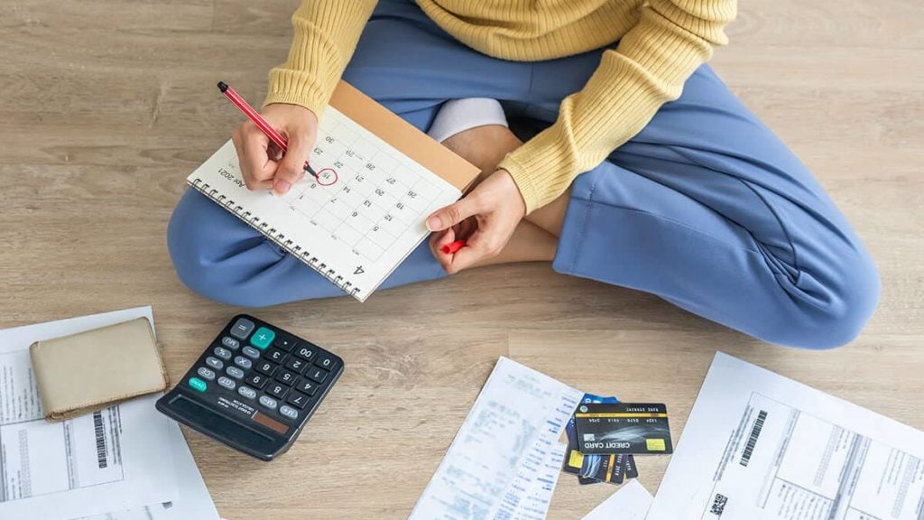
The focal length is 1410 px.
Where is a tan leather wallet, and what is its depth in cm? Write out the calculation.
Pixel: (97, 367)
Endpoints: (38, 384), (158, 353)
Span in pixels = √((158 − 38)² + (384 − 353)²) = 124 px
True span ≈ 10.9 cm
Distance = focal length × true span / span in pixels = 1410 × 10.9 / 124 = 123.9 cm
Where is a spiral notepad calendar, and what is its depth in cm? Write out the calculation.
Pixel: (347, 192)
Endpoints: (189, 184), (475, 176)
Span in pixels = √((475 − 189)² + (184 − 176)²) = 286 px
True span ≈ 24.5 cm
Distance = focal length × true span / span in pixels = 1410 × 24.5 / 286 = 120.8 cm
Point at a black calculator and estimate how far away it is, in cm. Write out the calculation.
Pixel: (254, 386)
Endpoints: (161, 411), (342, 363)
Span in pixels = √((342 − 161)² + (411 − 363)²) = 187 px
True span ≈ 16.5 cm
Distance = focal length × true span / span in pixels = 1410 × 16.5 / 187 = 124.4 cm
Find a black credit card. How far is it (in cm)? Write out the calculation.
Pixel: (623, 429)
Endpoints: (575, 424), (669, 431)
Span in pixels = √((669 − 575)² + (431 − 424)²) = 94 px
True span ≈ 8.6 cm
Distance = focal length × true span / span in pixels = 1410 × 8.6 / 94 = 129.0 cm
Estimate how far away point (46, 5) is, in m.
1.522
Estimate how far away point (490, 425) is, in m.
1.257
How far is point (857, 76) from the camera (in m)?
1.524
